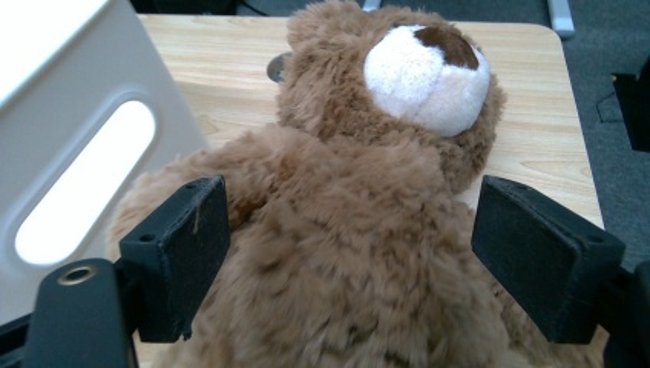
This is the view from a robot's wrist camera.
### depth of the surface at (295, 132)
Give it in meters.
0.17 meters

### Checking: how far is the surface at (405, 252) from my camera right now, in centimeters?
11 centimeters

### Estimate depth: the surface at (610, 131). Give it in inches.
39 inches

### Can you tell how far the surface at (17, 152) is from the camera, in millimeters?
108 millimeters

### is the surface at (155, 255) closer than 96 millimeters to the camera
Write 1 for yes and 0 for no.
1

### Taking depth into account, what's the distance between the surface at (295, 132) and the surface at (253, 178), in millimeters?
37 millimeters

